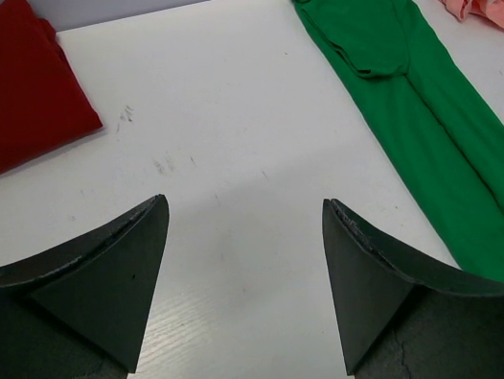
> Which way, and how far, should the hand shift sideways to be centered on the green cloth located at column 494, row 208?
Roughly 292 mm to the right.
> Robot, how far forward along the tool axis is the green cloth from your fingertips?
Roughly 165 mm ahead of the tips.
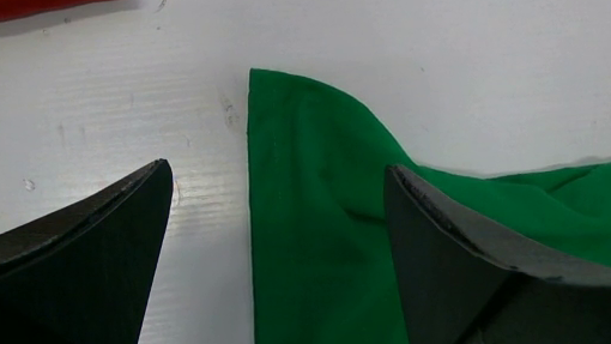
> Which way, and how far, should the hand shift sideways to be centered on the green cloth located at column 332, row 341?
Roughly 25 mm to the right.
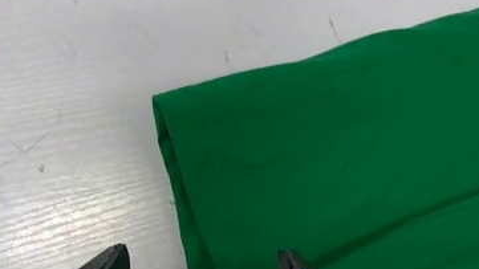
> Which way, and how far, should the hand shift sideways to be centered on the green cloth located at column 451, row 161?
Roughly 129 mm to the right.
